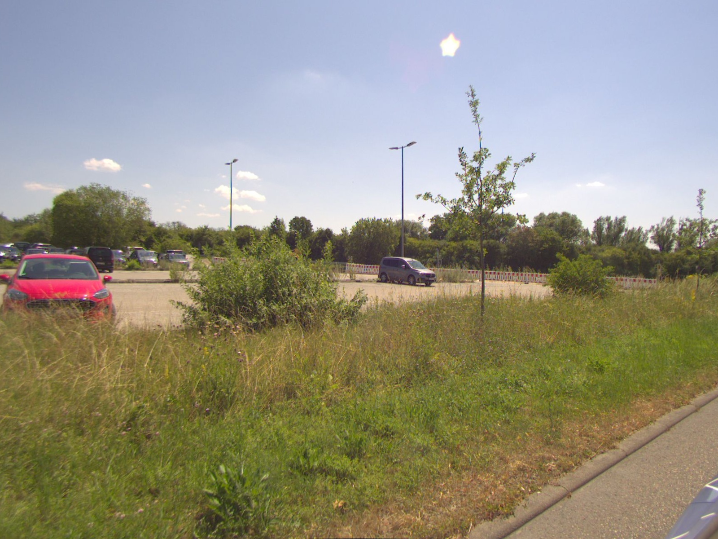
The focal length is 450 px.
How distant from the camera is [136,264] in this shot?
37588mm

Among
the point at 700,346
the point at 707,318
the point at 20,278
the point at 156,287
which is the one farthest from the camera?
the point at 156,287

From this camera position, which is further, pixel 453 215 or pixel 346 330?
pixel 453 215

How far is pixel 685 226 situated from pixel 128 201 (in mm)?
55022

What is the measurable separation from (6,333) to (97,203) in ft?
163

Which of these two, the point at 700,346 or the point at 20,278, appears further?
the point at 20,278

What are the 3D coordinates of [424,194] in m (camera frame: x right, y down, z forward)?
(1.31, -1.44, 8.86)

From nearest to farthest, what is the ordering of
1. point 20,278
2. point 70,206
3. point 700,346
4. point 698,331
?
1. point 700,346
2. point 20,278
3. point 698,331
4. point 70,206

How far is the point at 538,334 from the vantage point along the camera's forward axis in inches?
289

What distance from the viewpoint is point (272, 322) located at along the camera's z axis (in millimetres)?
8385

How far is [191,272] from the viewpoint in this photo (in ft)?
29.7

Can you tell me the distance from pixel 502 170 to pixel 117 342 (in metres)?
7.40

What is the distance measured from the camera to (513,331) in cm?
753

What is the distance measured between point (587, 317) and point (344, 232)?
55.2 meters

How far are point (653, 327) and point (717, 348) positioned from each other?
2289mm

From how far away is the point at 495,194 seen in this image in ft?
30.5

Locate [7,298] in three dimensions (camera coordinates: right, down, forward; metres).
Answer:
(-6.03, 0.47, 7.69)

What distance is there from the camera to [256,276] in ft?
27.3

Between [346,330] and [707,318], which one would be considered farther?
[707,318]

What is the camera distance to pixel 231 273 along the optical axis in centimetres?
818

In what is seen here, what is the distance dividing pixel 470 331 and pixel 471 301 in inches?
157

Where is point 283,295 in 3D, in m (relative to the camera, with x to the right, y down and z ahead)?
(-1.49, 0.50, 8.84)

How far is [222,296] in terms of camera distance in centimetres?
852
